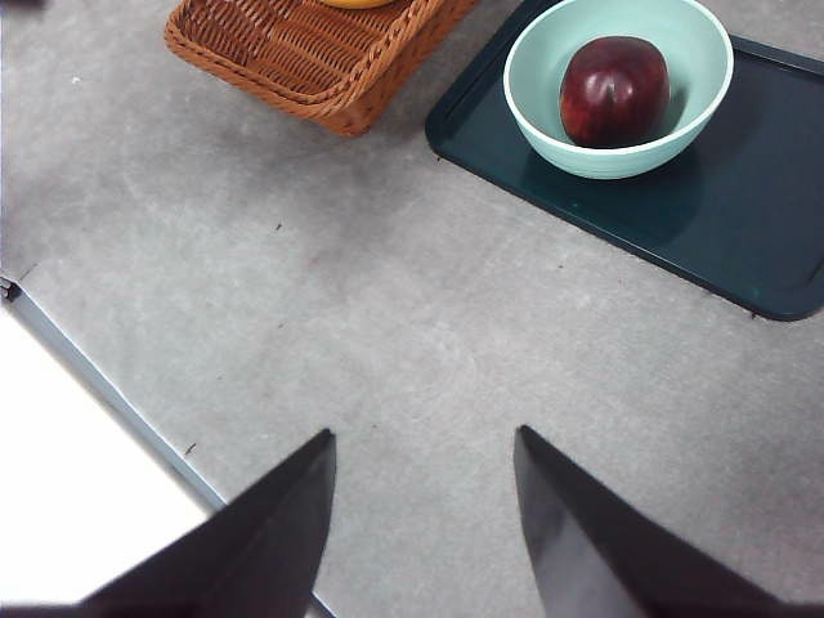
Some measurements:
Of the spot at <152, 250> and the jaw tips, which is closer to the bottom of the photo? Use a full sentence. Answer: The jaw tips are nearer the bottom of the photo than the spot at <152, 250>.
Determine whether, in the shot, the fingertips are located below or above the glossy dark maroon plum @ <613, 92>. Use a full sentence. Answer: In the shot, the fingertips are below the glossy dark maroon plum @ <613, 92>.
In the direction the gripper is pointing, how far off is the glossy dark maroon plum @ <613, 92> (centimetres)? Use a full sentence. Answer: The fingertips would draw even with the glossy dark maroon plum @ <613, 92> after a forward move of 23.6 centimetres.
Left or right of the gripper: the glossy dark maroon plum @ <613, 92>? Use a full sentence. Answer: Relative to the end effector, the glossy dark maroon plum @ <613, 92> falls on the right.
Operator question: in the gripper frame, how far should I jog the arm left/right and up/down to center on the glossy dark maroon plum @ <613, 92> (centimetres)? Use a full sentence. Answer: In the gripper's own frame, pointing the fingers straight at the glossy dark maroon plum @ <613, 92> calls for a shift of 10.4 centimetres right and 6.7 centimetres up.
